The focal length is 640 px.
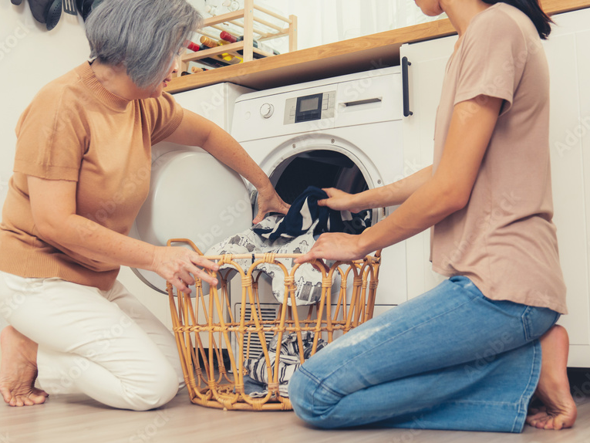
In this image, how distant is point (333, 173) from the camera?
1.90 metres

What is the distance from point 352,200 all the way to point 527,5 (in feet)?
1.69

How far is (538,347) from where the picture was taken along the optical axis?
3.71ft

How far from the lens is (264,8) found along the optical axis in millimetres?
2373

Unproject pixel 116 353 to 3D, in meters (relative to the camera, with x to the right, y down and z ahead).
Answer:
(-0.38, 0.28, 1.36)

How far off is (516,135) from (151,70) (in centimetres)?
74

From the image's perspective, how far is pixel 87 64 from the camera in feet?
4.59

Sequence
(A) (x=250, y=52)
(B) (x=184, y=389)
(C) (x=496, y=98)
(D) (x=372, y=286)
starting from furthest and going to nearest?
1. (A) (x=250, y=52)
2. (B) (x=184, y=389)
3. (D) (x=372, y=286)
4. (C) (x=496, y=98)

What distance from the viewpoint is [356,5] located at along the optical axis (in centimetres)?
253

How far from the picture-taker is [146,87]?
54.7 inches

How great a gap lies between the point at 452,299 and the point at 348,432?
0.29m

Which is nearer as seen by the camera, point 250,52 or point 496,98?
point 496,98

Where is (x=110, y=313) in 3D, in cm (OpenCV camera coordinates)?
(-41, 20, 142)

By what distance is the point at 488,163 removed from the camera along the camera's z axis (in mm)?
1110

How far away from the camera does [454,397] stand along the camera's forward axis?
1.14 metres

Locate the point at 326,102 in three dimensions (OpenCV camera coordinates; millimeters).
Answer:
(86, -325, 1760)

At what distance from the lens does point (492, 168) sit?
3.62 ft

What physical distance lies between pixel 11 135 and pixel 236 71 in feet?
2.92

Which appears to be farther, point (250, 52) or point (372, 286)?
point (250, 52)

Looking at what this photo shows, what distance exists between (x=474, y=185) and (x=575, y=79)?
52 centimetres

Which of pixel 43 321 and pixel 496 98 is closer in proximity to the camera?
pixel 496 98

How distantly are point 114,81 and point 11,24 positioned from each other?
3.75 ft

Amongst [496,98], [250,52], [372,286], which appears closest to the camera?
[496,98]
